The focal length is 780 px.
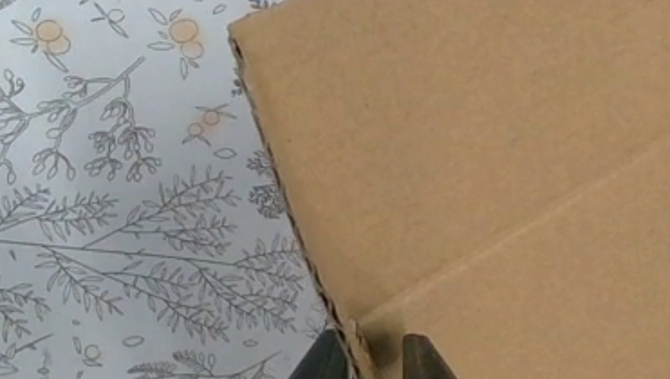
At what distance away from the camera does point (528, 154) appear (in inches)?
6.09

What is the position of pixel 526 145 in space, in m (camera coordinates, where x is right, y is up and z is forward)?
(0.038, 0.009, 0.154)

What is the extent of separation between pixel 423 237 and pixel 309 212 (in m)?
0.025

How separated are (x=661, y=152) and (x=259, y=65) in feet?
0.312

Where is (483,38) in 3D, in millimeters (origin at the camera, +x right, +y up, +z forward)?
(28, 28, 144)

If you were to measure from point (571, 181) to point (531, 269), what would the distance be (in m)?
0.021

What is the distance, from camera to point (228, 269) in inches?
13.15

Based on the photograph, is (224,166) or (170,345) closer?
(170,345)

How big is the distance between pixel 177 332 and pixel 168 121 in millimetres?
93

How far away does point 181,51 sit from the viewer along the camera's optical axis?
1.182ft

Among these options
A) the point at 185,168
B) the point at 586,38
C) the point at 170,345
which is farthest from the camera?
the point at 185,168

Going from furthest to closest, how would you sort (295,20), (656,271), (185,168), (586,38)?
(185,168)
(656,271)
(586,38)
(295,20)

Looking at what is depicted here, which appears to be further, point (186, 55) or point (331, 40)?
point (186, 55)

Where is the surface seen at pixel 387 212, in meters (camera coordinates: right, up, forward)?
(0.010, -0.004, 0.144)

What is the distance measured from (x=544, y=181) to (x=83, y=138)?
239 mm

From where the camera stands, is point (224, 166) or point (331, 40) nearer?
point (331, 40)

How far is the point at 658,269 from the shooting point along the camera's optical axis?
18.0 centimetres

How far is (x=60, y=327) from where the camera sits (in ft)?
1.046

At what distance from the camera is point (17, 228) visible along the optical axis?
1.078 ft

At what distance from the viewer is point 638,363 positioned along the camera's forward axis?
0.611 ft

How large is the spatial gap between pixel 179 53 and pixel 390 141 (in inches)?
9.36

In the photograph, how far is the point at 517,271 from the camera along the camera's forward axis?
0.529 ft

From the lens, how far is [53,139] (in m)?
0.341
